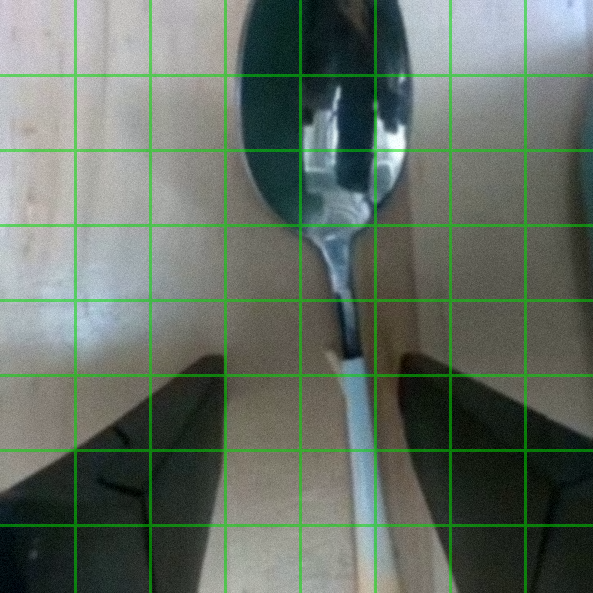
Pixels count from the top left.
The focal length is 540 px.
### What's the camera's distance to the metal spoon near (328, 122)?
~0.094 metres

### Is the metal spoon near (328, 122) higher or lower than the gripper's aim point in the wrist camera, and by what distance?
Up by 0.051 metres

